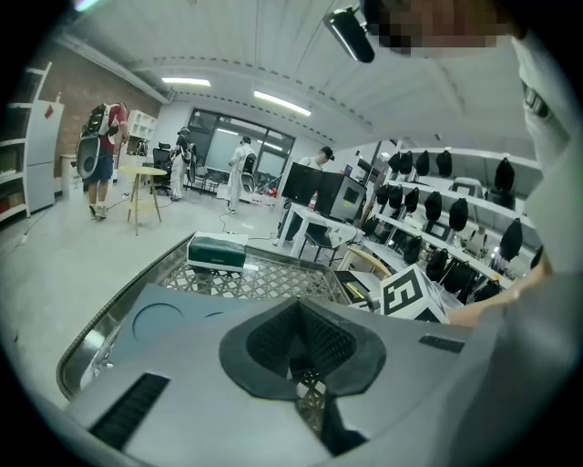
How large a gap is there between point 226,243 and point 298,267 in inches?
12.17

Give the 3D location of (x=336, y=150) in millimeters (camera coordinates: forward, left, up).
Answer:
(4035, -1398, 2704)

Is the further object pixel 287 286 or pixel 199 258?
pixel 287 286

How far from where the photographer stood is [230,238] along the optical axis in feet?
1.294

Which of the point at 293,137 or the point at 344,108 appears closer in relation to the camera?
the point at 344,108

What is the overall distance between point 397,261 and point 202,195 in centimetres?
444.8

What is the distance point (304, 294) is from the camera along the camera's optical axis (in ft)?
1.401

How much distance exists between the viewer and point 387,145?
4659 mm

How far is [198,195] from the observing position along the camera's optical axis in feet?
10.525

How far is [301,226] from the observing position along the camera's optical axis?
1323mm

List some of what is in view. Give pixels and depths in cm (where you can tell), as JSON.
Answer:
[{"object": "small green box", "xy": [217, 253], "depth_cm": 33.8}, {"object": "wire basket", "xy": [86, 351]}]

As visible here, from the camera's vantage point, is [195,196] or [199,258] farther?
[195,196]

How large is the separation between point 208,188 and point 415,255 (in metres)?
4.847

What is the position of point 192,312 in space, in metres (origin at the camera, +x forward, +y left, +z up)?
(0.167, 0.158, -0.125)

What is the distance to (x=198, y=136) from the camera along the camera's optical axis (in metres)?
3.299

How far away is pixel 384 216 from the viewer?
1.386 m

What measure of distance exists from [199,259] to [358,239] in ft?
5.154

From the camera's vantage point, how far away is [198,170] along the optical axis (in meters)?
3.498
